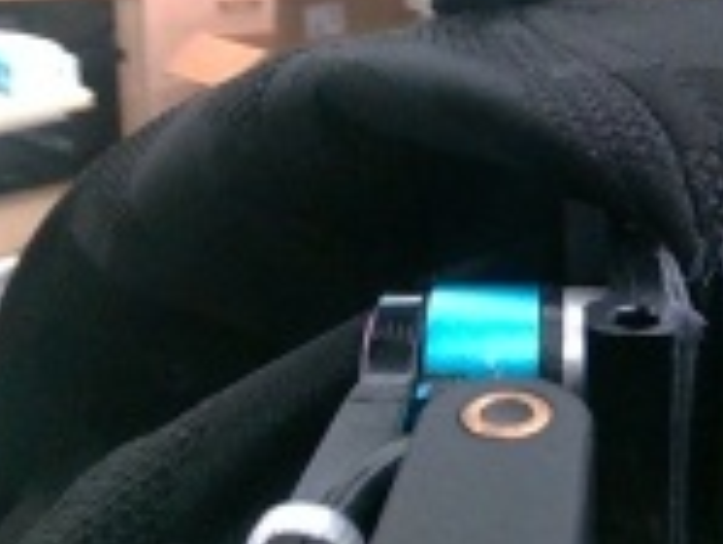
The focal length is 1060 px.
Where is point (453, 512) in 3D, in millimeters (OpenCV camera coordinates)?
(6, 14, 63)

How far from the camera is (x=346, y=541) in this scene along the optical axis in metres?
0.068

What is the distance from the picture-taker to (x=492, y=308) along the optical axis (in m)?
0.088

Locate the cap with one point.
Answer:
(516, 133)

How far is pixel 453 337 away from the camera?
86mm

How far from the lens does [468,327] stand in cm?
8.6

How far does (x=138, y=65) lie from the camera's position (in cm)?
263.6

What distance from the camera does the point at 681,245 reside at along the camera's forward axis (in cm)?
8.7

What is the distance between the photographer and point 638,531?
0.272ft

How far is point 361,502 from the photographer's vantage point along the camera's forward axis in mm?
73
